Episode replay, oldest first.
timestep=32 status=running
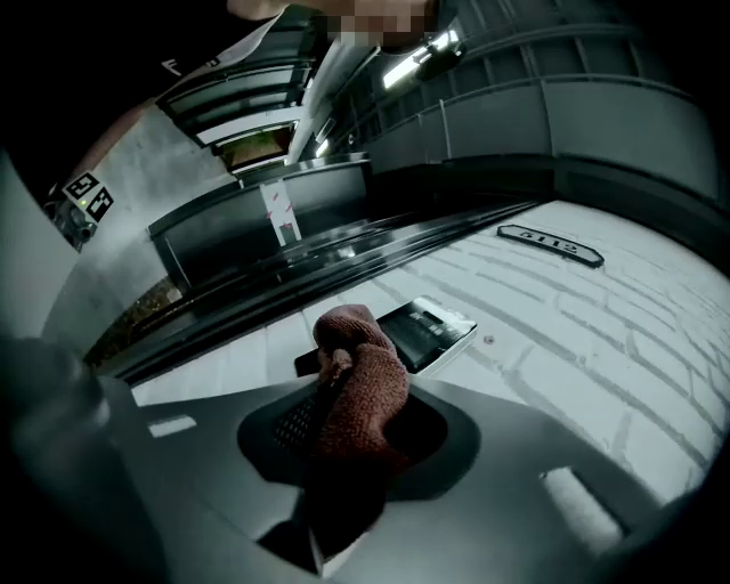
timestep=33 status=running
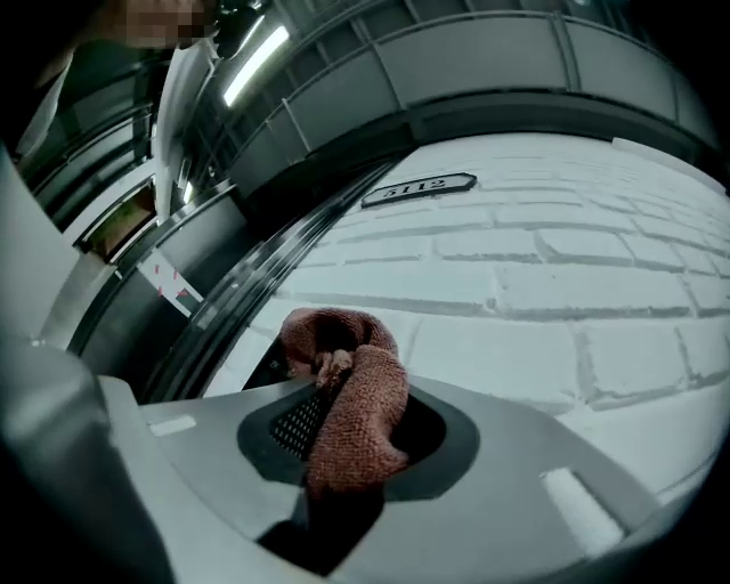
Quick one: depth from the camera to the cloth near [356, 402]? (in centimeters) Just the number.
6.6
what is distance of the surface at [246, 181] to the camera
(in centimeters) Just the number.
211.7
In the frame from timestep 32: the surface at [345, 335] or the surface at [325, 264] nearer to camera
surface at [345, 335]
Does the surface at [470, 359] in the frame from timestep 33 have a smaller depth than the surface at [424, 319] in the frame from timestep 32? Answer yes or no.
Yes
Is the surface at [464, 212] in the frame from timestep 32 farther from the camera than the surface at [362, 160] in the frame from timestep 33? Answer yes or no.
No
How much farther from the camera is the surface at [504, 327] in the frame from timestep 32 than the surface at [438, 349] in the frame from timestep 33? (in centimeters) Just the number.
3.1
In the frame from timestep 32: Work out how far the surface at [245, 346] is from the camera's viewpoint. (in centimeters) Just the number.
20.1
